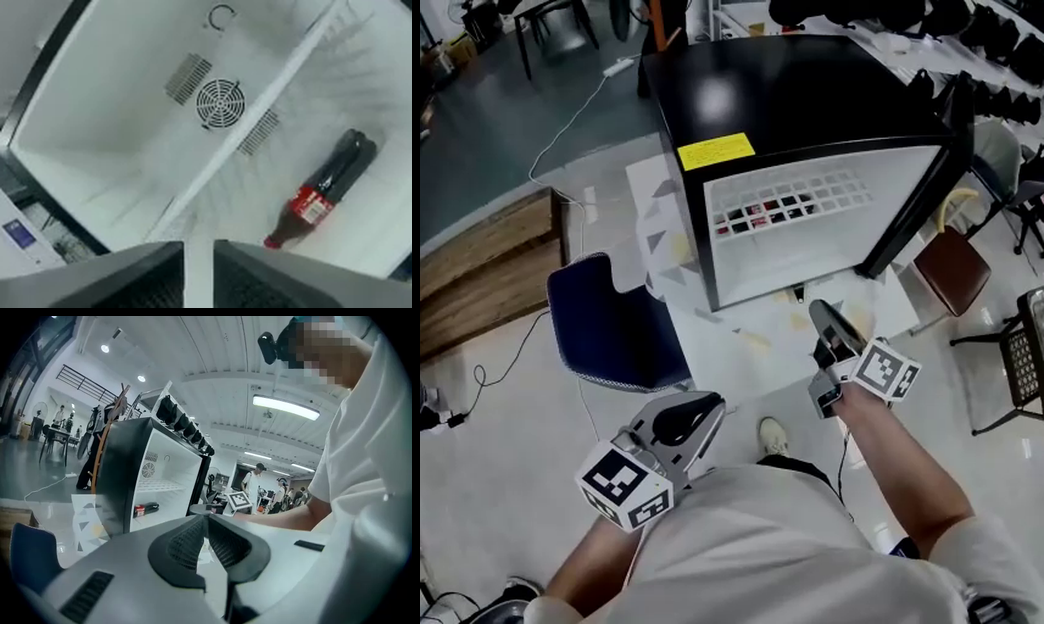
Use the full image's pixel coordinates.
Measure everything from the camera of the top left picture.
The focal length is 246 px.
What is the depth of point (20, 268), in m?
2.250
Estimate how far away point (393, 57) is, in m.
0.233
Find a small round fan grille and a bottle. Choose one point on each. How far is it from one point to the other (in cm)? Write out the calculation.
Small round fan grille: pixel (222, 103), depth ≈ 40.1 cm
Bottle: pixel (323, 184), depth ≈ 34.3 cm
Offset across the image ≈ 19.5 cm
Depth offset = 40.1 − 34.3 = 5.8 cm
Total distance = √(offset across the image² + depth offset²) = √(19.5² + 5.8²) = 20.3 cm
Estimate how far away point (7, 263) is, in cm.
217.7
